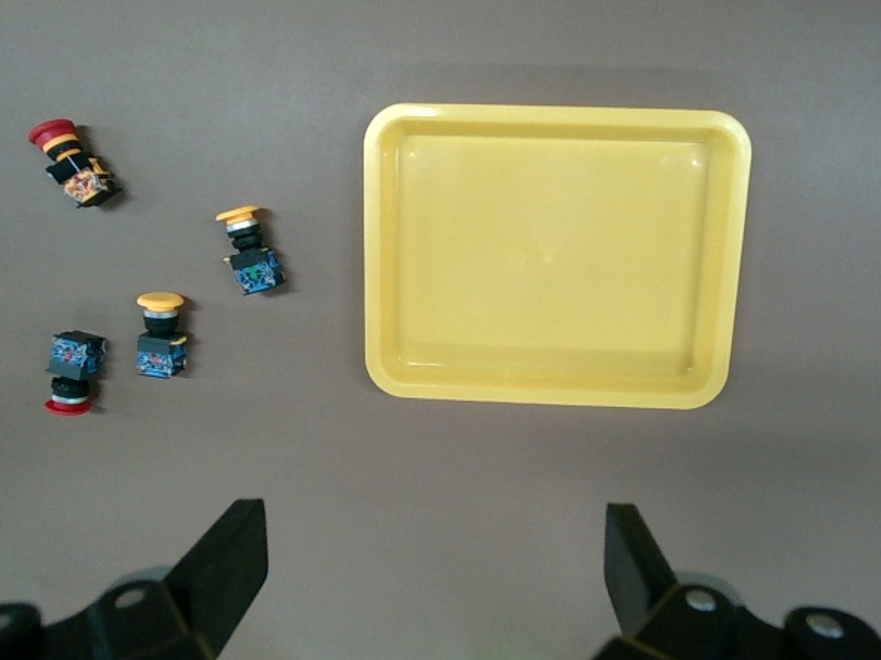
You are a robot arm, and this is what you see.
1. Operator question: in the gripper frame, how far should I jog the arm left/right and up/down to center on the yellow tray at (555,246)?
right by 3.3 inches, then up by 2.9 inches
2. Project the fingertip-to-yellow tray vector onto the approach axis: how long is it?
14.9 inches
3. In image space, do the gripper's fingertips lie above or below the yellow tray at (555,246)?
below
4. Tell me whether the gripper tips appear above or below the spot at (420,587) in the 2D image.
above
